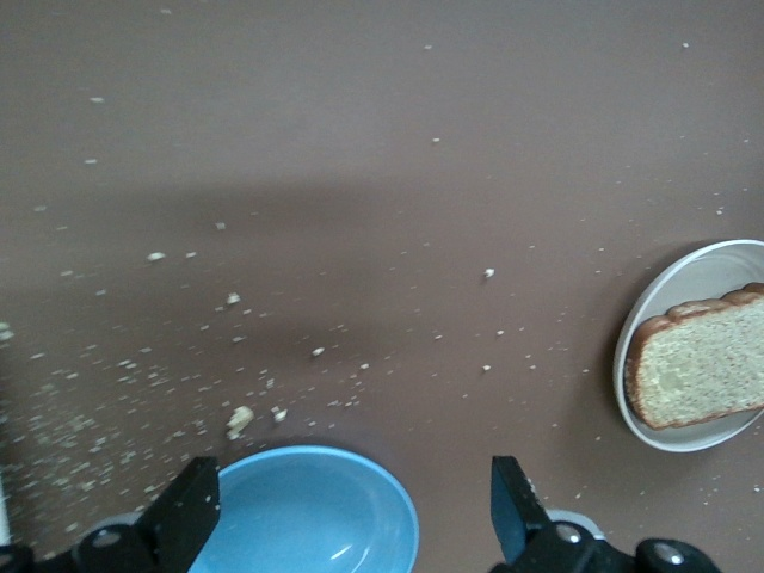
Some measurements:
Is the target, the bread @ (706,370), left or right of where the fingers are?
right

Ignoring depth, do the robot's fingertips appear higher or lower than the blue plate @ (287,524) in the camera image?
Higher

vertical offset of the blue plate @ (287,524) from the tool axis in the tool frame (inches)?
5.5 down

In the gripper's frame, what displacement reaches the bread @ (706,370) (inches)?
11.3 right; 1.1 down; 9.1 forward

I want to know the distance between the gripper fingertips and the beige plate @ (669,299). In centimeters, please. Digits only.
34.3

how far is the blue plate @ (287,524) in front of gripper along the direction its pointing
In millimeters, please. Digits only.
189

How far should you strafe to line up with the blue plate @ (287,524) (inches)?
2.7 left

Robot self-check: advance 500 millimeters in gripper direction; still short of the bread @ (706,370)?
No

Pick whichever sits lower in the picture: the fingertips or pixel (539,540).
Pixel (539,540)

